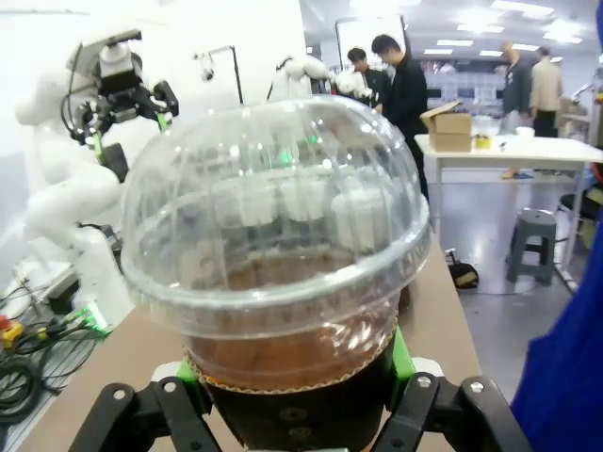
Seen from the camera, the surface at x=476, y=151 lies at a depth of 1.48 m.
The estimated depth of the surface at x=98, y=51 from the camera is 0.36 m.
Seen from the camera, the surface at x=175, y=30 lies at a depth of 2.87 m.
Along the camera's viewing axis, the surface at x=199, y=398 is 0.10 m out.
In camera coordinates, the surface at x=498, y=199 has a depth of 3.18 m.
